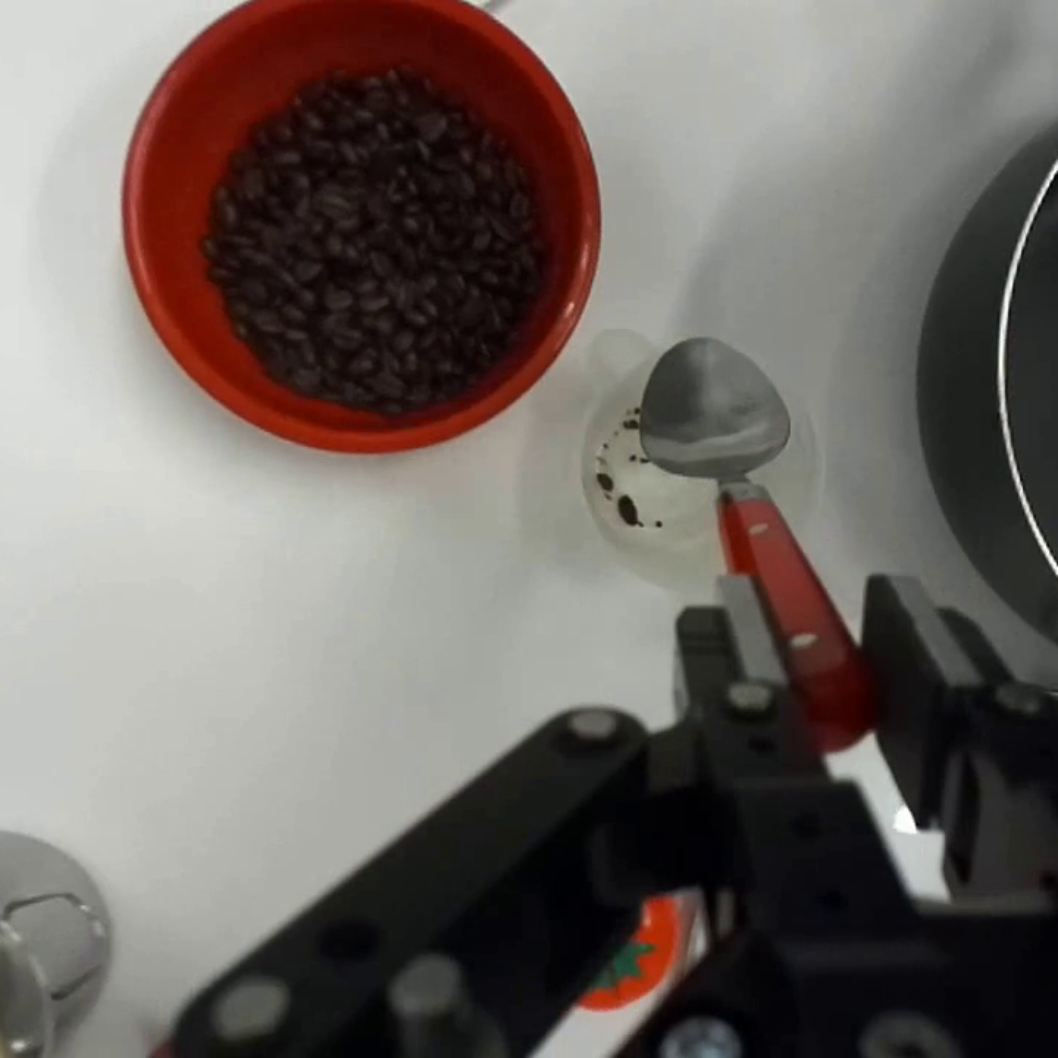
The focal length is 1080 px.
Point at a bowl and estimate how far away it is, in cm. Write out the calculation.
Position in the image: (285, 41)
Opposite edges: (124, 226), (600, 226)
Size in pixels = 600 - 124 = 476 px
Physical size ≈ 15.9 cm
Depth = focal length * physical size / size in pixels = 1080 * 15.9 / 476 = 36.1 cm
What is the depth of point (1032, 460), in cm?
44.5
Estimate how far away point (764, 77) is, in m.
0.431
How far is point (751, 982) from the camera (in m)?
0.089
